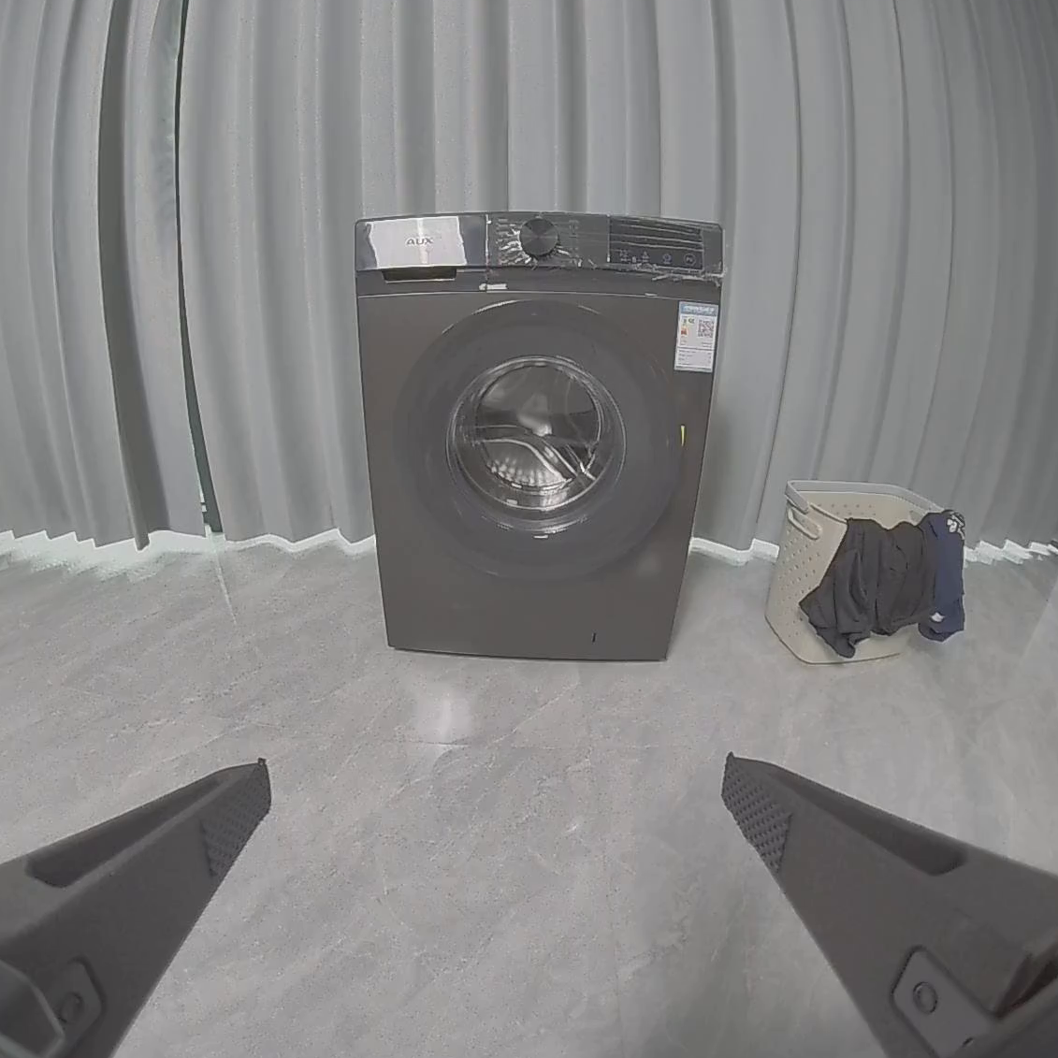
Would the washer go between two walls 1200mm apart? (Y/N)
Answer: Y.
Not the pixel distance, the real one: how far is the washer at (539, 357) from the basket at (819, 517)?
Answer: I get 654mm.
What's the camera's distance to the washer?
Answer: Roughly 758mm from the viewpoint.
